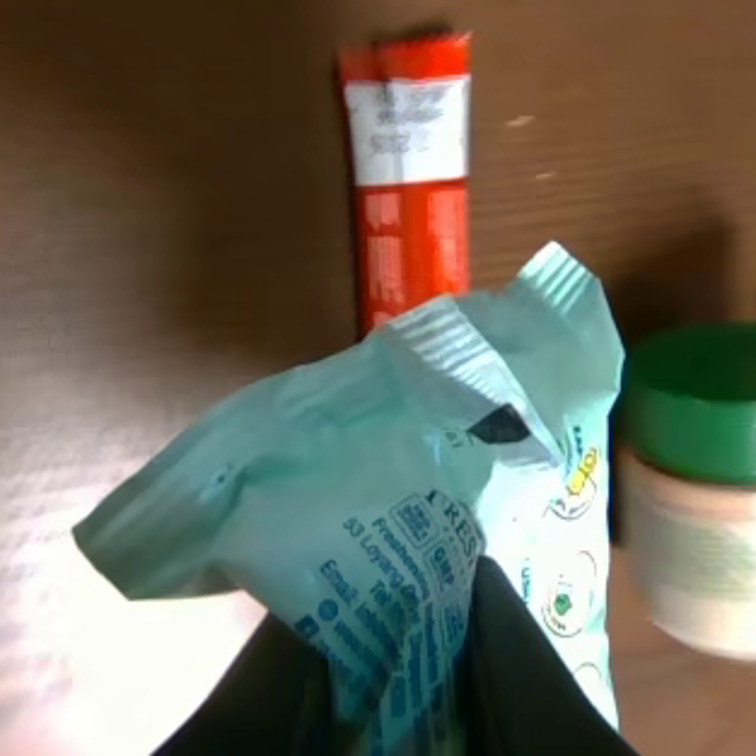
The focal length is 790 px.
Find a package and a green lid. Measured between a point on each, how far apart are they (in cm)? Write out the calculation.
Package: pixel (406, 78), depth ≈ 19.5 cm
Green lid: pixel (737, 390), depth ≈ 20.9 cm
Difference across the image ≈ 11.8 cm
Depth difference = 20.9 - 19.5 = 1.4 cm
Straight-line distance = sqrt(difference across the image^2 + depth difference^2) = sqrt(11.8^2 + 1.4^2) = 11.9 cm
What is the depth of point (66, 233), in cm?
17.5
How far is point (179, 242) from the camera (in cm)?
18.6
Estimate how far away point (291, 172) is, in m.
0.194
